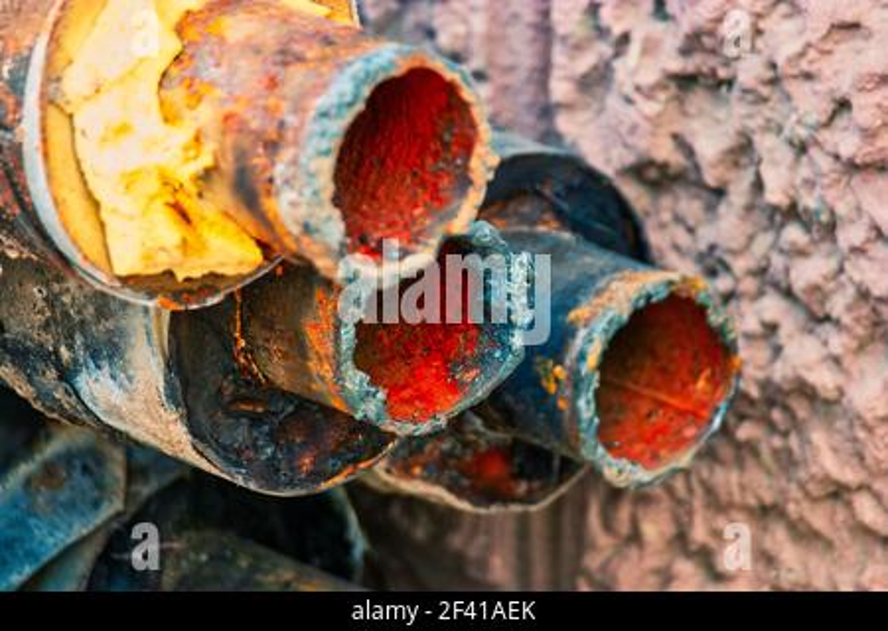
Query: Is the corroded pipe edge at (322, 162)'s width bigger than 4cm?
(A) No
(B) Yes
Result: B
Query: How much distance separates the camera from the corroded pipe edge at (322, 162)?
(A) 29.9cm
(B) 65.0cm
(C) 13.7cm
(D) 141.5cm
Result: B
